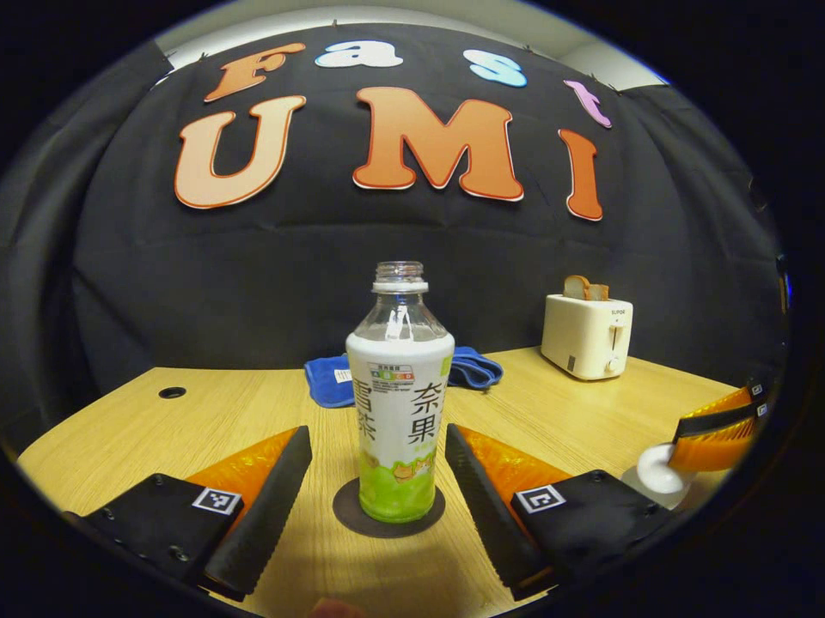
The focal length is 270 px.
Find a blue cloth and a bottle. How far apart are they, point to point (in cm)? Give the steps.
Blue cloth: pixel (476, 372), depth ≈ 40.9 cm
Bottle: pixel (400, 344), depth ≈ 12.0 cm
Gap across the image ≈ 17.7 cm
Depth gap = 40.9 - 12.0 = 28.9 cm
Total distance = √(gap across the image² + depth gap²) = √(17.7² + 28.9²) = 33.9 cm
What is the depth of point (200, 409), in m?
0.32
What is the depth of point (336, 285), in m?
0.47
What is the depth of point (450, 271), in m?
0.49
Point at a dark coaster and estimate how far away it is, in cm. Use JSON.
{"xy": [351, 513], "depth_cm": 15.5}
